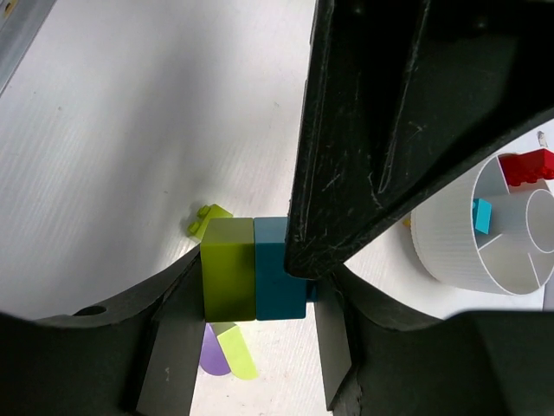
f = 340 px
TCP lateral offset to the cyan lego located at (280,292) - Right by 0.8 cm.
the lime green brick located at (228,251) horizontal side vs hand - Left.
